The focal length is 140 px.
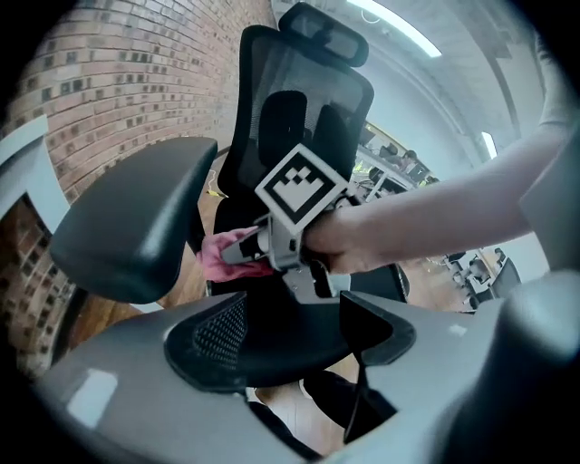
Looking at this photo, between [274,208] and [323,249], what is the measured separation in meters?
0.062

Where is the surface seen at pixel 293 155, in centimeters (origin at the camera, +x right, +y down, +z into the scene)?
(0.2, -7.2, 12.3)

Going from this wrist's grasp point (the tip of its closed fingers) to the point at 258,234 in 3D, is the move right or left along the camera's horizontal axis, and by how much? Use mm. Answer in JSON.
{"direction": "left", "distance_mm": 45}

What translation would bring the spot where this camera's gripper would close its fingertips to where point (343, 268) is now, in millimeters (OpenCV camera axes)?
(45, -13, 22)

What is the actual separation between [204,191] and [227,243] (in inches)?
47.37

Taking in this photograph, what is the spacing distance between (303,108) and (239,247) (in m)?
0.423

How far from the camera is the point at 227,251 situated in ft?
0.572

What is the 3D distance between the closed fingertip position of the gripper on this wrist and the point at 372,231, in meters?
0.081

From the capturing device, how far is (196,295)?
1.760ft

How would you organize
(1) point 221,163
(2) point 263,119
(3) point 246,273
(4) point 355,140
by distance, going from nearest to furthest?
(3) point 246,273 < (2) point 263,119 < (4) point 355,140 < (1) point 221,163

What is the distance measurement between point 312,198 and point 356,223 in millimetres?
46

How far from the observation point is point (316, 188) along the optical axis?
0.118 meters

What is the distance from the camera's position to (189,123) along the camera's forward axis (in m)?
0.846

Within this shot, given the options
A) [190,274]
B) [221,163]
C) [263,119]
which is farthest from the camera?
[221,163]

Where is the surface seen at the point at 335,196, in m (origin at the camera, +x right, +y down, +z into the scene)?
(0.038, -0.029, 0.113)

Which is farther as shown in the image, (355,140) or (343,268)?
(355,140)

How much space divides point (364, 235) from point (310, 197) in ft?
0.195

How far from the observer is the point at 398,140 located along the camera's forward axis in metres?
2.354

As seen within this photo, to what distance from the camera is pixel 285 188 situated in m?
0.126

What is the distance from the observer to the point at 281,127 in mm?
333

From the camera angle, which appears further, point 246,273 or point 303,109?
point 303,109

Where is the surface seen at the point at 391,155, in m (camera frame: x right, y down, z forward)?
(1.827, -1.352, 1.988)

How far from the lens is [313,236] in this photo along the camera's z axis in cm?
13.1

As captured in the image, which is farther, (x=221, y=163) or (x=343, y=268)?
(x=221, y=163)

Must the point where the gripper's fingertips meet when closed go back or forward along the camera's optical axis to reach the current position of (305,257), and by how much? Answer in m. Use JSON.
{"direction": "forward", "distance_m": 0.032}

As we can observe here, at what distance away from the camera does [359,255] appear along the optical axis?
4.76 inches

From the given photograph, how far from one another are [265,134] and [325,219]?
1.113 ft
